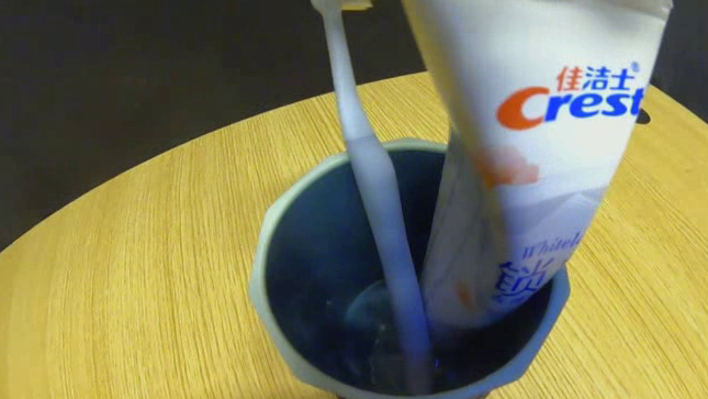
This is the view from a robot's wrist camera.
camera to the point at (x=158, y=200) distance pls
[m] Round it. Digits only.
0.34
What's the depth of the point at (x=246, y=208) in this frame in m? Round it. Digits only.
0.31
distance from camera to the point at (x=666, y=253) in m? Round it. Digits only.
0.23
